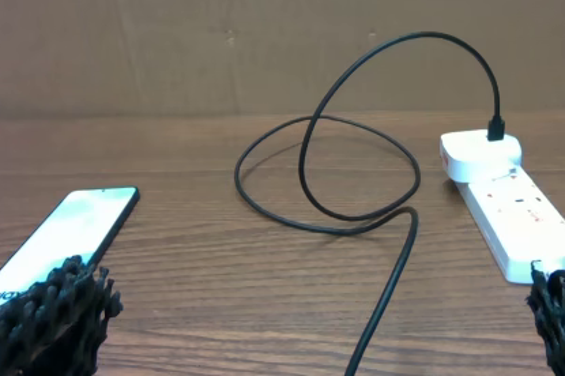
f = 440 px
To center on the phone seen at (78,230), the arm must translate left.
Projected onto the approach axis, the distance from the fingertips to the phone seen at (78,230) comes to 25.0 cm.
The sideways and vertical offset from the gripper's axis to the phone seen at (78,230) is 23.0 cm to the left and 17.8 cm down.
